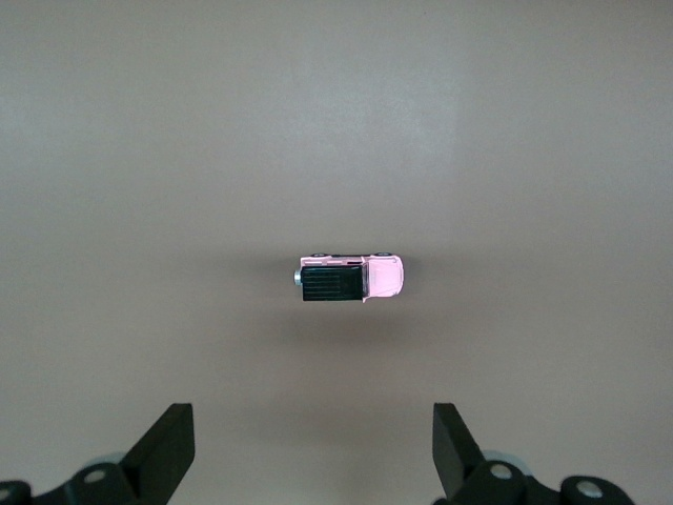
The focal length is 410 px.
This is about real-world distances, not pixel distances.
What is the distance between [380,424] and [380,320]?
15.1 centimetres

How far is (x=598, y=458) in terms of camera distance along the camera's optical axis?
0.55m

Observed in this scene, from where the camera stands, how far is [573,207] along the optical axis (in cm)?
49.4

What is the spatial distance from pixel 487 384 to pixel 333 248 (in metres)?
0.27

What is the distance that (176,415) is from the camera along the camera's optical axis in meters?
0.14

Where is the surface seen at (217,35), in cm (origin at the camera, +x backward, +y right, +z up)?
(-47.4, -14.4, 26.0)

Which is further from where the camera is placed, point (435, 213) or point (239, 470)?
point (239, 470)

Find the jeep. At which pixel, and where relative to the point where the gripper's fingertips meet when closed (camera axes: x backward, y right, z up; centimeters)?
(348,279), offset (-30.4, 2.0, 3.7)

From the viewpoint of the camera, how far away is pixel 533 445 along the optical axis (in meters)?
0.56

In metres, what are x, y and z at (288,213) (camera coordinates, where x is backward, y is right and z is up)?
(-0.510, -0.064, 0.055)

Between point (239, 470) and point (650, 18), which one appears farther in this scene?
point (239, 470)

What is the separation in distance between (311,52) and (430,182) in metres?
0.21

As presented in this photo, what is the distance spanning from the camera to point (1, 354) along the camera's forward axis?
22.19 inches

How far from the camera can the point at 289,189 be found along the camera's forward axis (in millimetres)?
505

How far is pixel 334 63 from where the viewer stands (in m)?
0.47

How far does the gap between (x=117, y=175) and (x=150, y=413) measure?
330 mm

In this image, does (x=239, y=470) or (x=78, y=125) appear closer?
(x=78, y=125)

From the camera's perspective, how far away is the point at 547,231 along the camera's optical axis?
50.1cm
